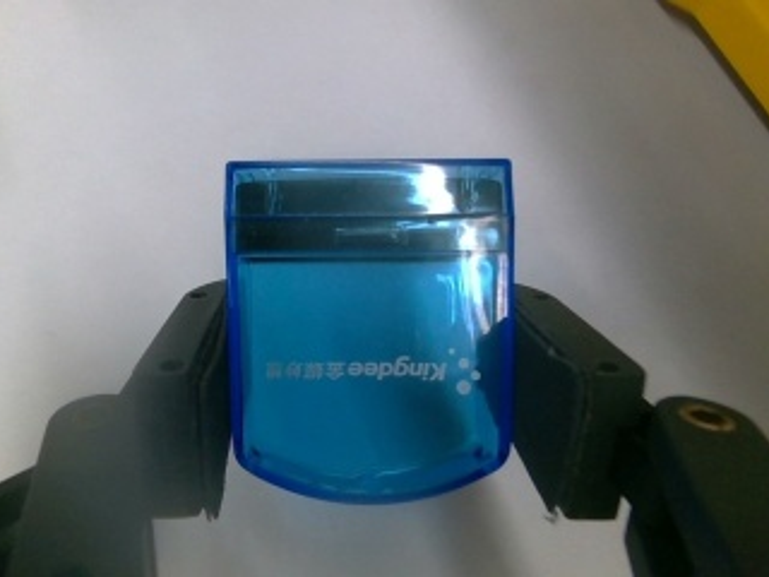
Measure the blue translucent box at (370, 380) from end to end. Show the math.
Real span ≈ 5.0 cm
Endpoints: (368, 163), (372, 502)
Span in the image = √((372 − 368)² + (502 − 163)²) = 339 px
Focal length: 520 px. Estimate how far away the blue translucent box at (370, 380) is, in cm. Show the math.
Distance from the camera = focal length × real span ÷ span in the image = 520 × 5.0 ÷ 339 = 7.7 cm
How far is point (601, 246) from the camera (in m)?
0.152
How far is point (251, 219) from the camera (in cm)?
7.8
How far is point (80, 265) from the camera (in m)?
0.163
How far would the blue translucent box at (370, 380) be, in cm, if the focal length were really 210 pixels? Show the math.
Distance from the camera = focal length × real span ÷ span in the image = 210 × 5.0 ÷ 339 = 3.1 cm
